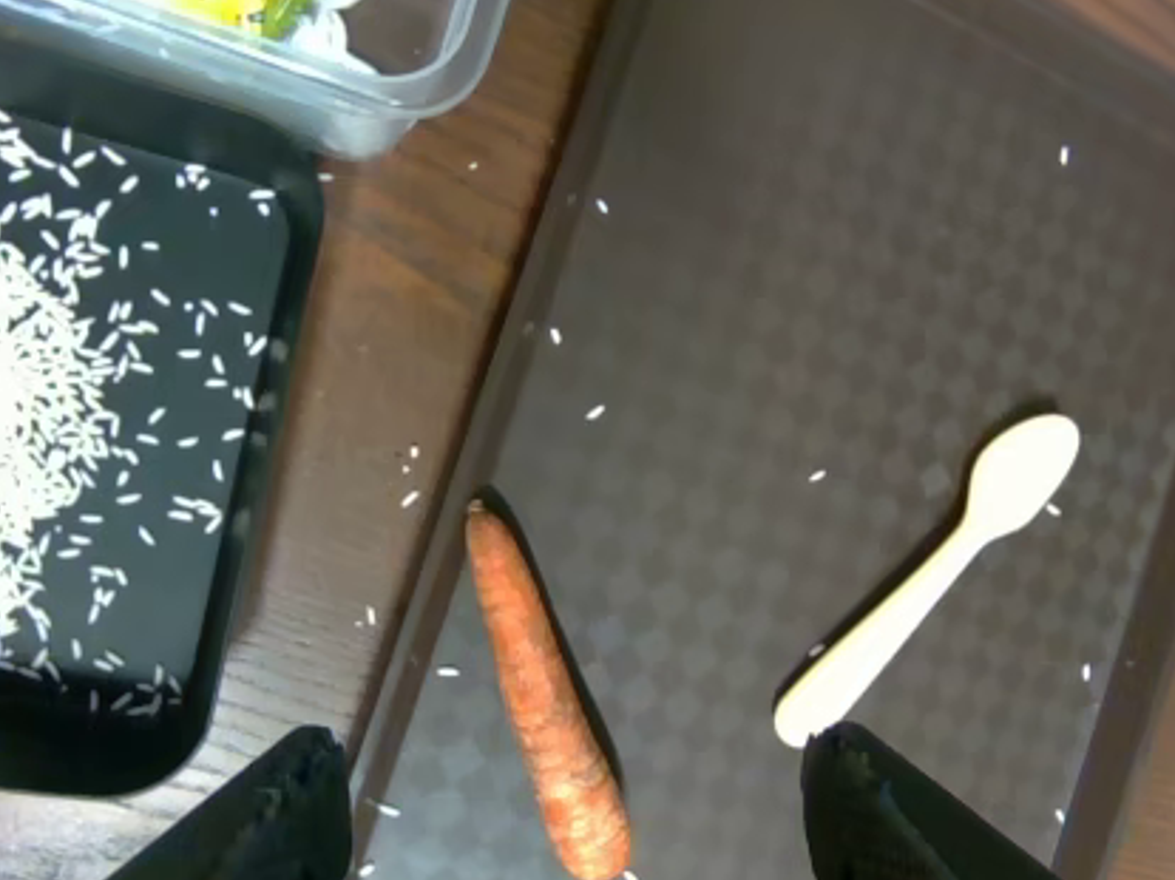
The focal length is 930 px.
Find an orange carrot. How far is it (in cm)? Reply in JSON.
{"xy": [571, 773], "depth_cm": 29.2}
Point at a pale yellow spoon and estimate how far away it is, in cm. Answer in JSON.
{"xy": [1025, 461], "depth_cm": 35.5}
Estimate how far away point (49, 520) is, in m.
0.27
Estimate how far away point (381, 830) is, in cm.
30.0
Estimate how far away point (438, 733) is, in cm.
30.4
